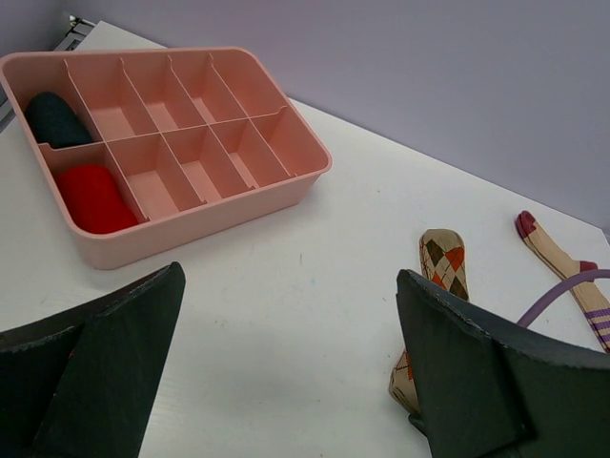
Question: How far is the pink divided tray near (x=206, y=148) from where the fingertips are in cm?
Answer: Roughly 35.8 cm.

